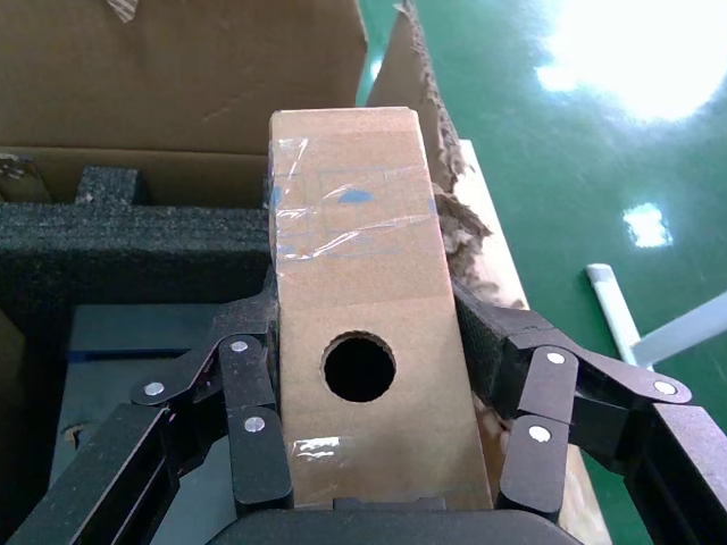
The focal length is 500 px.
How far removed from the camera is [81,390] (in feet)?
1.272

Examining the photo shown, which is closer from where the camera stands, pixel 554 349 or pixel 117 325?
pixel 554 349

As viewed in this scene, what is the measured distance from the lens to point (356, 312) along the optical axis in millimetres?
136

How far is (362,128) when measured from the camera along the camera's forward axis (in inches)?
6.42

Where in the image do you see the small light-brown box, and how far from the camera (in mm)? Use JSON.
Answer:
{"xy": [358, 274], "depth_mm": 141}

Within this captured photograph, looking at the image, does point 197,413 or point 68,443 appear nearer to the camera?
point 197,413

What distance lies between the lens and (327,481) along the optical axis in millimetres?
117

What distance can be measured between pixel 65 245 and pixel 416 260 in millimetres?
297

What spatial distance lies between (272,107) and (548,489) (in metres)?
0.345

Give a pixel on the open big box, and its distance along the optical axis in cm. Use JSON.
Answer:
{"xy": [131, 68], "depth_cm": 32.6}

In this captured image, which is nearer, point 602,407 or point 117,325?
point 602,407

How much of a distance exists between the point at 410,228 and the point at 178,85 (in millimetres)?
269

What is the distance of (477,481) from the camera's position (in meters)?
0.121

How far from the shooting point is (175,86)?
13.46 inches

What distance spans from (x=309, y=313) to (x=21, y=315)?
1.246 feet

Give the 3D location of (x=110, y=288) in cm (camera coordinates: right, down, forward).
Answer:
(-20.4, 1.3, 38.5)

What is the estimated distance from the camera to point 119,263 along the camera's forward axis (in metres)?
0.357

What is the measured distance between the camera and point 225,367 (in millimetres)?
105

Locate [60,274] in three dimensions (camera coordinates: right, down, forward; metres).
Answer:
(-0.228, 0.001, 0.357)

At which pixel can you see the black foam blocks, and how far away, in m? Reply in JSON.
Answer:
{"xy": [119, 243], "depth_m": 0.347}
